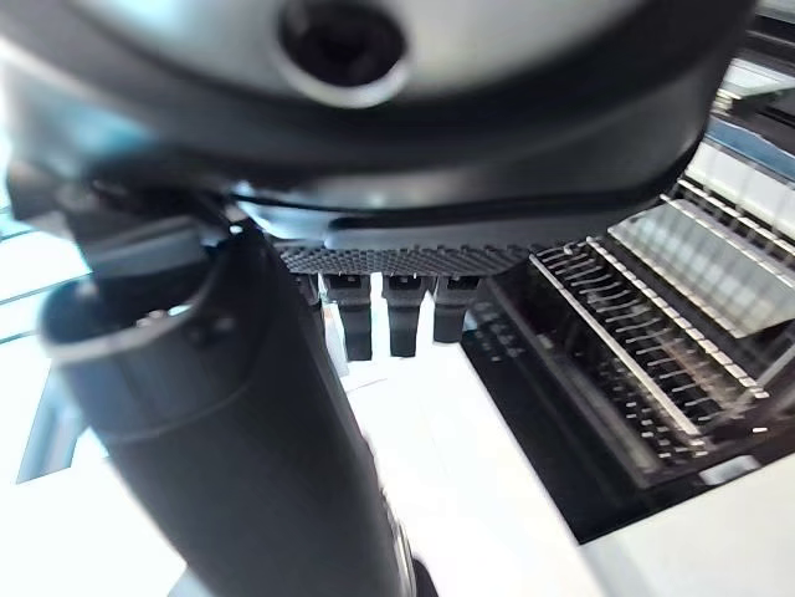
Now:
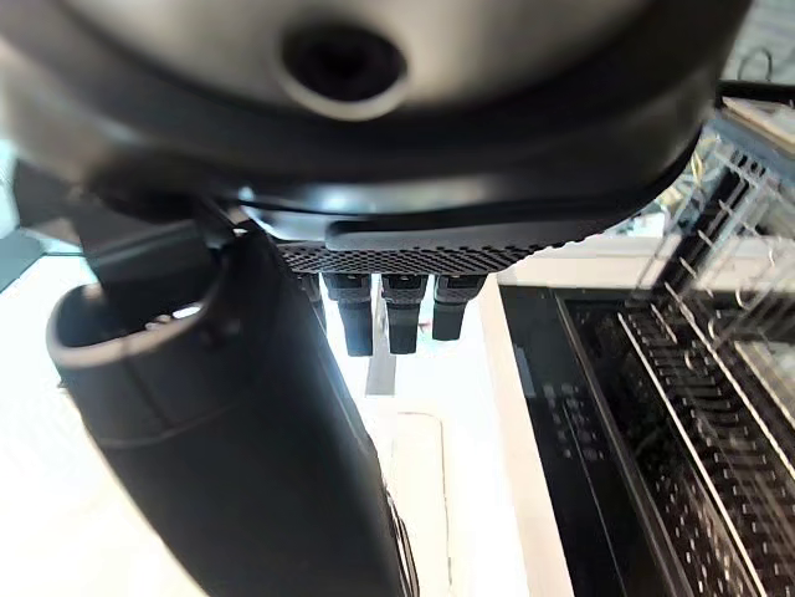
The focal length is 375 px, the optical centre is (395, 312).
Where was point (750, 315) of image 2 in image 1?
hidden
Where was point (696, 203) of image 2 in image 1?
hidden
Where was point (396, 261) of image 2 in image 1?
on the gripper
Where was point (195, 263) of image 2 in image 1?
on the gripper
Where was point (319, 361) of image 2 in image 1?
on the gripper
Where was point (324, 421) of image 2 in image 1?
on the gripper
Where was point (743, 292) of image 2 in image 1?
hidden
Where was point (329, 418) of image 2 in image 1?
on the gripper
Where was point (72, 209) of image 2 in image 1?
moved
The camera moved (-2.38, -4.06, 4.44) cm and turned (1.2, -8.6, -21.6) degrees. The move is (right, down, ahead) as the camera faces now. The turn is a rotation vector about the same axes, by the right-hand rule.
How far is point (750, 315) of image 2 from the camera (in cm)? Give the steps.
In image 1: hidden, so can't triangulate
Estimated depth ≈ 53.1 cm
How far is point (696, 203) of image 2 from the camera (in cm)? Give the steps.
In image 1: hidden, so can't triangulate
Estimated depth ≈ 55.4 cm
